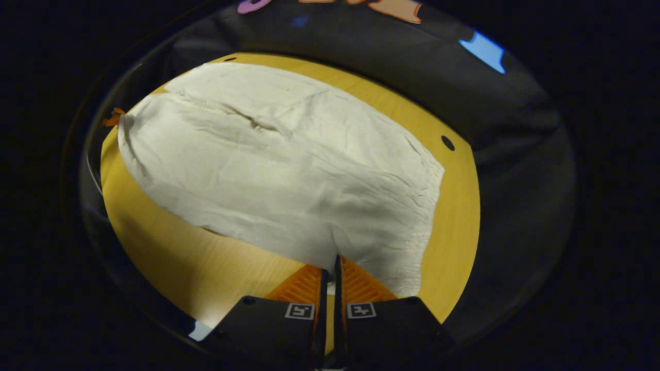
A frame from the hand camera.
depth reading for the spot at pixel <391, 202>: 0.194 metres
the spot at pixel <309, 279> depth: 0.098 metres
the spot at pixel <383, 102> depth (from camera): 0.339 metres
depth separation the spot at pixel <319, 178> to the spot at pixel <337, 139>: 0.048 metres
depth to the spot at pixel <313, 167>: 0.193 metres
the spot at pixel <266, 78> distance from lens: 0.276 metres
